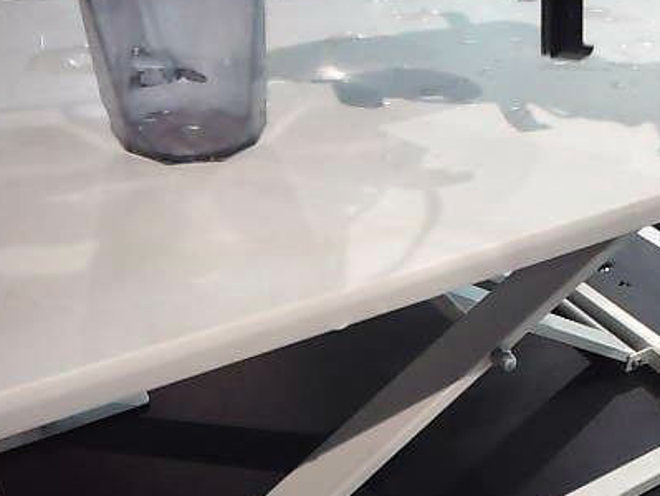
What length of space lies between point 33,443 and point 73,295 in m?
0.42

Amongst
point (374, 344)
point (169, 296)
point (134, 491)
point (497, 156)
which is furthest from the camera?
point (374, 344)

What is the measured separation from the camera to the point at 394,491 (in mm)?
573

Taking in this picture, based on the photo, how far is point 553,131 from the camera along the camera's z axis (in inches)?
15.40

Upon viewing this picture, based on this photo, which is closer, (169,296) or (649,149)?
(169,296)

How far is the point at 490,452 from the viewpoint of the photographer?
0.61 metres

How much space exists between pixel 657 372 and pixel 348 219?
0.50 metres

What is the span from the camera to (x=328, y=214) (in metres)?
0.32

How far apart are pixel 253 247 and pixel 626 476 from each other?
16.48 inches

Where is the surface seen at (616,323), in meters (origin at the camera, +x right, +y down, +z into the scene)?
(0.286, 0.075, 0.728)

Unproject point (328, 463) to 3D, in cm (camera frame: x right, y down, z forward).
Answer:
(-0.1, 14.0, 48.1)

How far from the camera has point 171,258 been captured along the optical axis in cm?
28.9

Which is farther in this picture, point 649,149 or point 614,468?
point 614,468

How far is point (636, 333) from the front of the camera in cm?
70.9

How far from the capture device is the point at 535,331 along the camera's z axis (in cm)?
68.7

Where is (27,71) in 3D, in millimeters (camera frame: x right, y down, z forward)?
(-174, -101, 461)

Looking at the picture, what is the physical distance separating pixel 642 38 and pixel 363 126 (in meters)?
0.26

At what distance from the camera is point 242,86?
350mm

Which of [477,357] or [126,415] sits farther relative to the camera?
[126,415]

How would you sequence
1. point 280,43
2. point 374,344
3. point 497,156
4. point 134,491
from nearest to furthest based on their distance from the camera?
point 497,156
point 280,43
point 134,491
point 374,344

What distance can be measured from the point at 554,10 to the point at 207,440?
1.433ft

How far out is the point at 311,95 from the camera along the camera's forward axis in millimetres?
434

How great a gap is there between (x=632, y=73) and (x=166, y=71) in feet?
0.96
